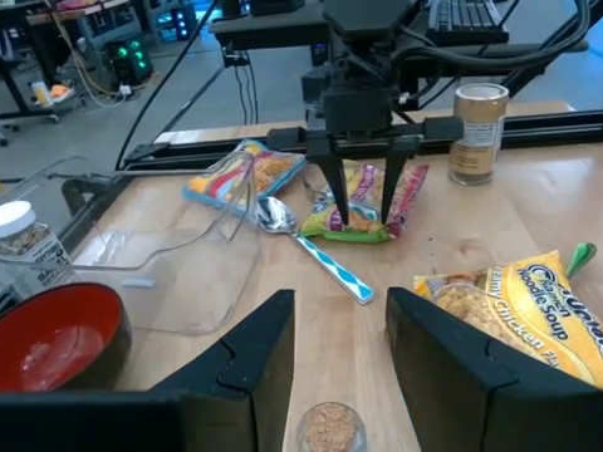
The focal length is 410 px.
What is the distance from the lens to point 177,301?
399mm

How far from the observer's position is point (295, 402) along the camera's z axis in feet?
0.98

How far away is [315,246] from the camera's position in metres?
0.43

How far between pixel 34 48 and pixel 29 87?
341 millimetres

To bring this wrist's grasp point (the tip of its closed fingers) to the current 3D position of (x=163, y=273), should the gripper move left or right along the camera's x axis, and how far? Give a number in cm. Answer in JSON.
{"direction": "left", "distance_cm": 11.7}

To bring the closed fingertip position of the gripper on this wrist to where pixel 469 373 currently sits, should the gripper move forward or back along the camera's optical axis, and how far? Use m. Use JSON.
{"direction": "back", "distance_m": 0.046}

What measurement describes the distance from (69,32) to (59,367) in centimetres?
438.5

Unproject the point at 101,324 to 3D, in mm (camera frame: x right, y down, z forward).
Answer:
(-162, 80, 326)

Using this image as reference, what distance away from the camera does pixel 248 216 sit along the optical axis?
39.2 centimetres

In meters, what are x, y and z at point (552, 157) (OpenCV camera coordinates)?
(0.336, -0.092, 0.544)

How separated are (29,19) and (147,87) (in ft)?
3.61

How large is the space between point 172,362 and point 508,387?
33.0 cm

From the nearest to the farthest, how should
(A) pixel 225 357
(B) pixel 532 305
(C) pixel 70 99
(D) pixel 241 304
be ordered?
(A) pixel 225 357 < (B) pixel 532 305 < (D) pixel 241 304 < (C) pixel 70 99

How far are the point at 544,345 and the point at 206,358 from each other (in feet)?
0.86

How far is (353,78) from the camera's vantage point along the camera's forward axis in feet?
1.11

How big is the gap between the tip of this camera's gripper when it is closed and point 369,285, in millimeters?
287

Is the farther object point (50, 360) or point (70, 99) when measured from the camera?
point (70, 99)

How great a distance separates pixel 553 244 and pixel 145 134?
10.368ft

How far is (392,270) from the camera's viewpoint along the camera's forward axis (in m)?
0.40

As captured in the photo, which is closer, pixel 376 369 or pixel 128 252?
pixel 376 369

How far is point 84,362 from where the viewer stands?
31.2cm

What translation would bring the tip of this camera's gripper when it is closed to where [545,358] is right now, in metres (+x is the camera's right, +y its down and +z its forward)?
(0.144, 0.063, 0.143)

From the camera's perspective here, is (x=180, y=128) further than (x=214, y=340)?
Yes

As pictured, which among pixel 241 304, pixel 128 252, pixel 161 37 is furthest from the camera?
pixel 161 37

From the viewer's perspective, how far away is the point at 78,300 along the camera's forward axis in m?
0.33

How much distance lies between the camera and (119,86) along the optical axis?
4092 millimetres

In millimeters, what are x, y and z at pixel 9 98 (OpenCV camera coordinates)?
(-2661, -1162, 3670)
